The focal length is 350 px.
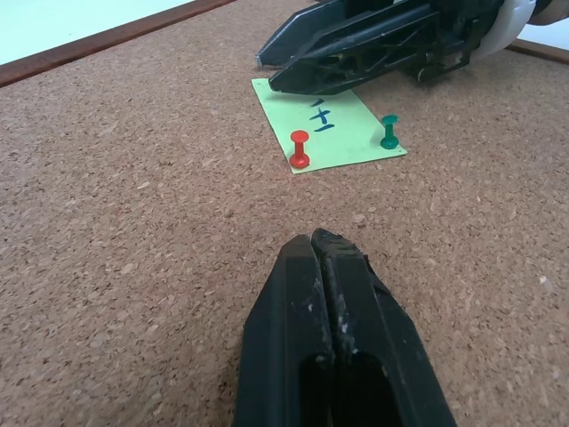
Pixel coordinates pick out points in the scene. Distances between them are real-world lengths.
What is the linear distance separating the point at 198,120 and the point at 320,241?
9.6cm

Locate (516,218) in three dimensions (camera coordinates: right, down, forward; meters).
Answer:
(0.084, 0.001, 0.126)

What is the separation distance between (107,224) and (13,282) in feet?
0.098

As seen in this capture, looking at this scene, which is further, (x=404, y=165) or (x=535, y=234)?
(x=404, y=165)

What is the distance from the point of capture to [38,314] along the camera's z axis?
94mm

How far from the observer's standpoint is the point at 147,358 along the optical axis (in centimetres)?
8.8

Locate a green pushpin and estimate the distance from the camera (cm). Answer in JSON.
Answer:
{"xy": [389, 132], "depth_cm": 14.7}

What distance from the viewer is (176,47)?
212 mm

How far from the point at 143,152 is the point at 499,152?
0.151 m

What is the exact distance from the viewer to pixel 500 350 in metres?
0.093

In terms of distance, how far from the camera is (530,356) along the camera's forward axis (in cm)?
9.2

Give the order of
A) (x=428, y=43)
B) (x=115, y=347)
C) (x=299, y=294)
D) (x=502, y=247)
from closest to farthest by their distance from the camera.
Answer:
(x=299, y=294), (x=115, y=347), (x=502, y=247), (x=428, y=43)

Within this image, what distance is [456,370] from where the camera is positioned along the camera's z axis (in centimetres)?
8.9

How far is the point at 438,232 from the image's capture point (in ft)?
0.393

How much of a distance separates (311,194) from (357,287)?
2.54 inches

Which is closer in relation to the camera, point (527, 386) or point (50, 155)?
point (527, 386)

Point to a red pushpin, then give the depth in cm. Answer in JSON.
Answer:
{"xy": [299, 147], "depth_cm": 13.2}

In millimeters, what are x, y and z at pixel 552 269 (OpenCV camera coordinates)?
(86, 17, 112)

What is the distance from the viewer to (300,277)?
2.93 inches
